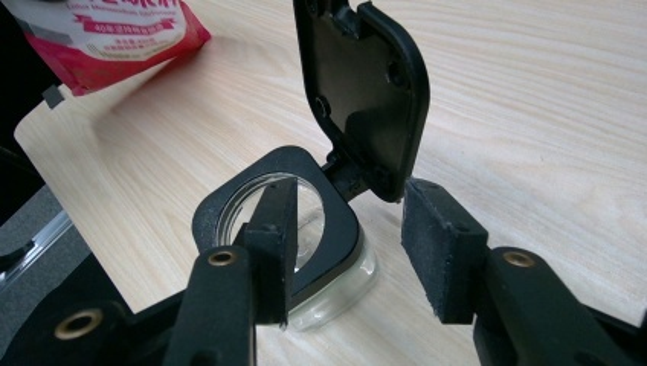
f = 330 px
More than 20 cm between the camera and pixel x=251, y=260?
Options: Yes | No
No
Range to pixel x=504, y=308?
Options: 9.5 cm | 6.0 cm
6.0 cm
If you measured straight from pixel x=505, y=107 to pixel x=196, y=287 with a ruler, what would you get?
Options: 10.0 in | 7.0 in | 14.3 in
10.0 in
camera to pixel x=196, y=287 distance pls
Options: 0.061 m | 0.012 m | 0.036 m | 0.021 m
0.061 m
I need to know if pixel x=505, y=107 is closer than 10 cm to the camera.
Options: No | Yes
No
